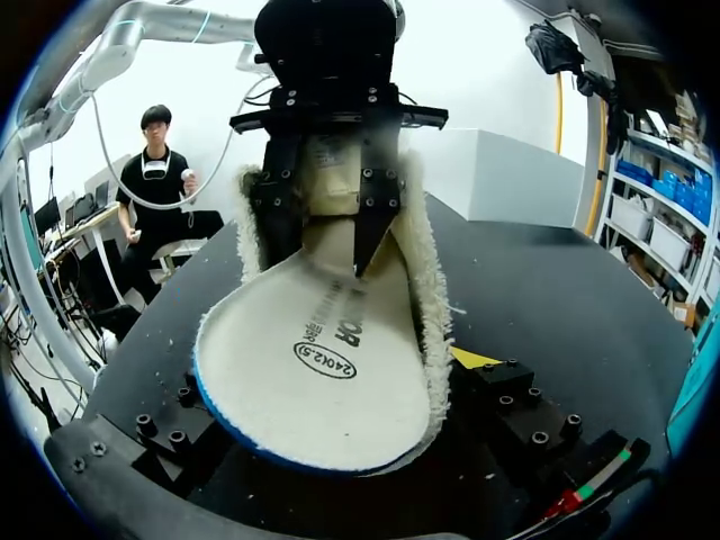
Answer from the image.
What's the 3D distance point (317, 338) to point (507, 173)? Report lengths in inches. Point (317, 338) and point (507, 173) are 14.3 in apart.
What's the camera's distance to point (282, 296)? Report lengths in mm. Seen from the camera, point (282, 296) lies at a depth of 90 mm.
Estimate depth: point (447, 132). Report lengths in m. Point (447, 132) is at a depth of 0.354 m.
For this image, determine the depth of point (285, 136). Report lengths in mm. Point (285, 136) sits 120 mm from the camera.
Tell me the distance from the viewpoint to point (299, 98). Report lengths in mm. From the viewpoint of this photo, point (299, 98) is 111 mm away.
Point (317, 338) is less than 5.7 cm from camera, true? no
